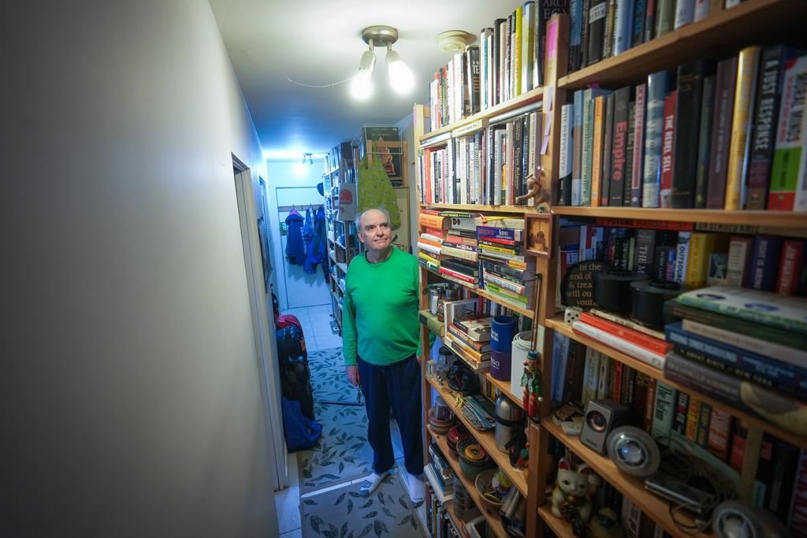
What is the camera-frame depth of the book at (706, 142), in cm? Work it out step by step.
Edge pixels: (709, 75), (700, 208)
Real span parallel to the image plane ≈ 25.3 cm
Span in pixels = sqrt((709 - 700)^2 + (208 - 75)^2) = 133 px
Focal length ≈ 350 px
Distance from the camera = focal length * real span / span in pixels = 350 * 25.3 / 133 = 66.6 cm
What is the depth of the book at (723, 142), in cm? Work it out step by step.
Edge pixels: (727, 59), (714, 208)
Real span parallel to the image plane ≈ 27.2 cm
Span in pixels = sqrt((727 - 714)^2 + (208 - 59)^2) = 150 px
Distance from the camera = focal length * real span / span in pixels = 350 * 27.2 / 150 = 63.5 cm
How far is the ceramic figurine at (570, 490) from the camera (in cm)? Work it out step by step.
Edge pixels: (571, 461), (571, 523)
Real span parallel to the image plane ≈ 17.7 cm
Span in pixels = 523 - 461 = 62 px
Distance from the camera = focal length * real span / span in pixels = 350 * 17.7 / 62 = 99.9 cm
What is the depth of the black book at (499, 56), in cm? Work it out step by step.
Edge pixels: (500, 18), (500, 103)
Real span parallel to the image plane ≈ 27.9 cm
Span in pixels = 103 - 18 = 85 px
Distance from the camera = focal length * real span / span in pixels = 350 * 27.9 / 85 = 114.9 cm
